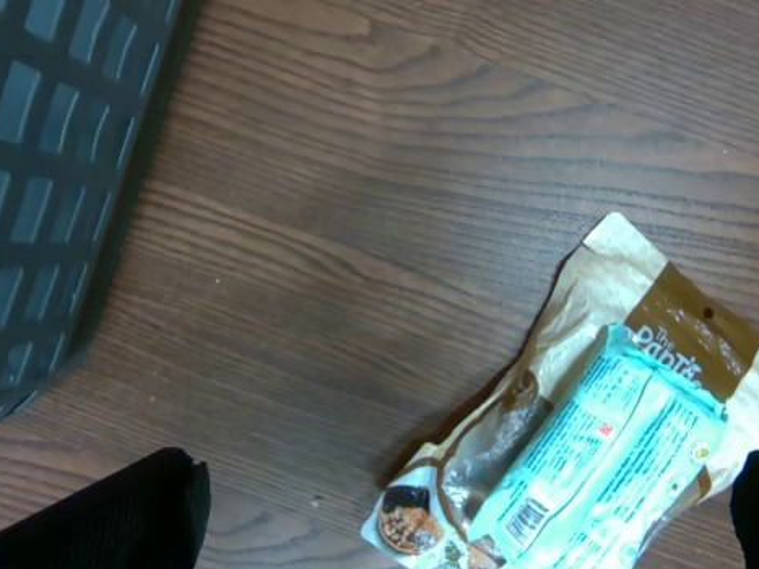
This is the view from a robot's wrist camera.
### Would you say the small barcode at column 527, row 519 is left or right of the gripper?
right

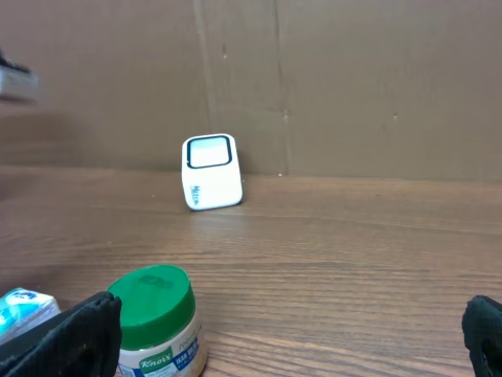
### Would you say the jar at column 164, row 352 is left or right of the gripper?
left

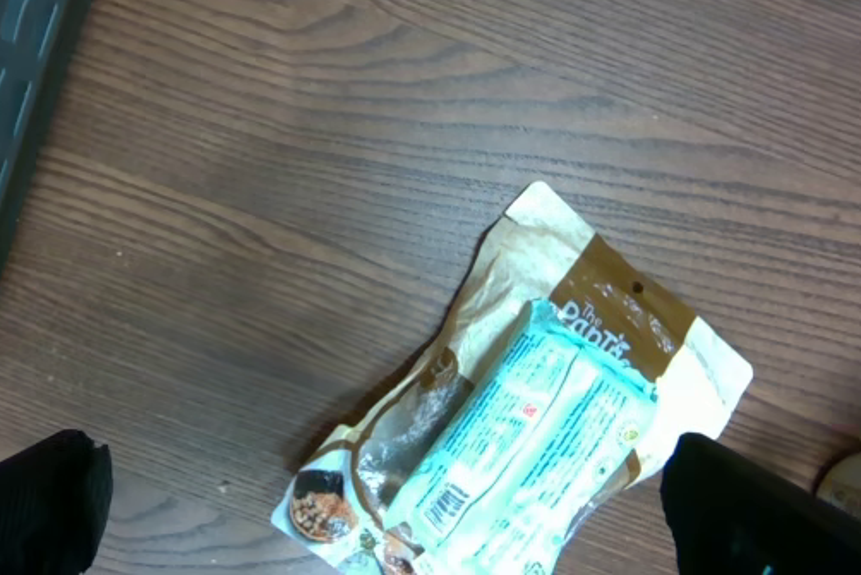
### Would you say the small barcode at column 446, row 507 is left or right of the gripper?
right

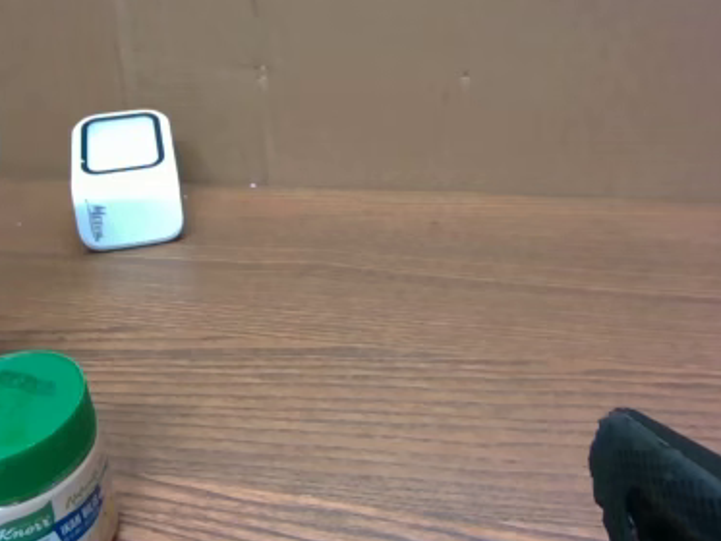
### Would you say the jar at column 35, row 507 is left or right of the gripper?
left

